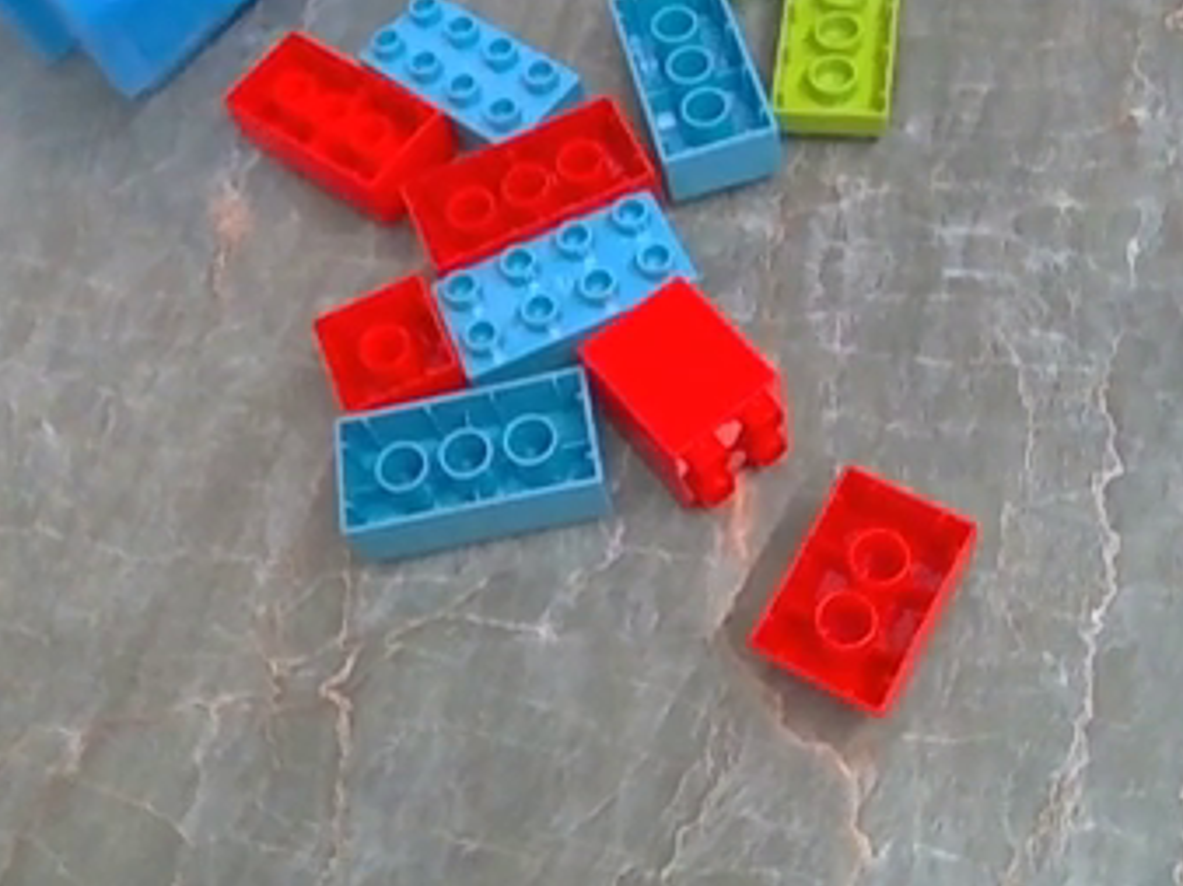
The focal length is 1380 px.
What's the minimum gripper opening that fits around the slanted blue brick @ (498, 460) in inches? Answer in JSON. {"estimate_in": 1.4}
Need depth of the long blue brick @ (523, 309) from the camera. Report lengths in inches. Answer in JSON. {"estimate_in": 13.7}
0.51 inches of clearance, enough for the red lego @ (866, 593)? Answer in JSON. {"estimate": false}
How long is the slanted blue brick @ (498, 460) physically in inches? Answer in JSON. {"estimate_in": 2.5}
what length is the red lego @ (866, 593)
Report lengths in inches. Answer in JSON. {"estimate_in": 1.9}
